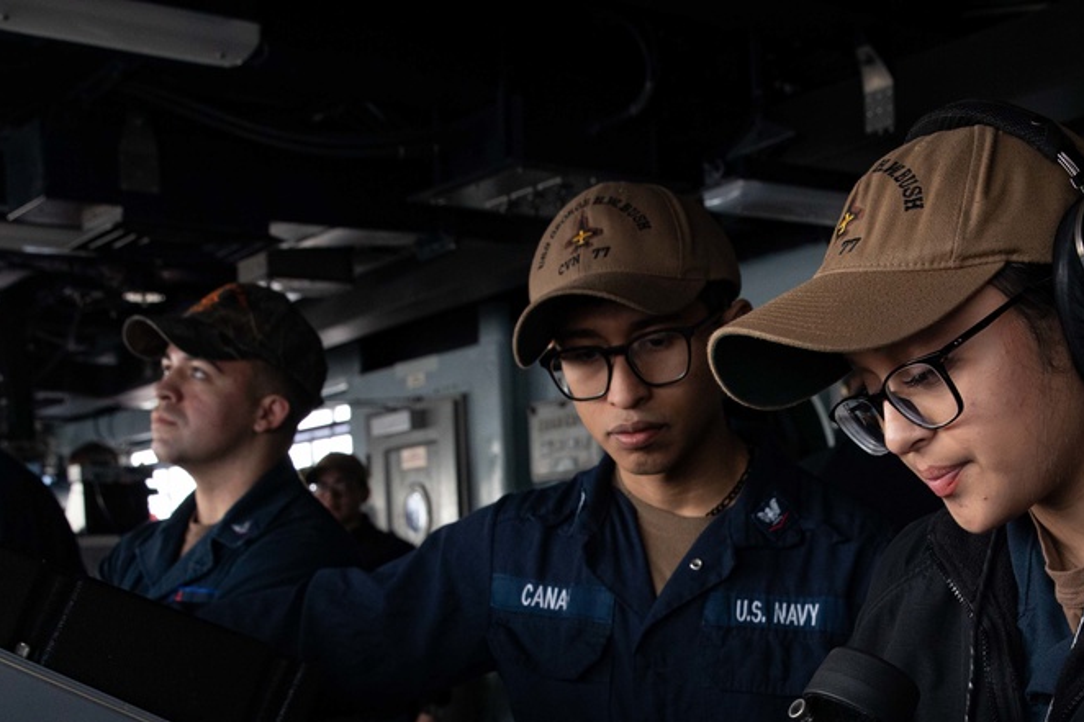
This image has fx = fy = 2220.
Tell me the distance between the camera and the wire-framed eyeglasses at [912, 392]. (in meters) A rough figure will do. Answer in JSON.
=> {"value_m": 1.3}
Could you estimate how far the tan ball cap at [901, 257] is from the camera? (in meters) A rough figure will do. Answer in JSON.
=> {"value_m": 1.2}
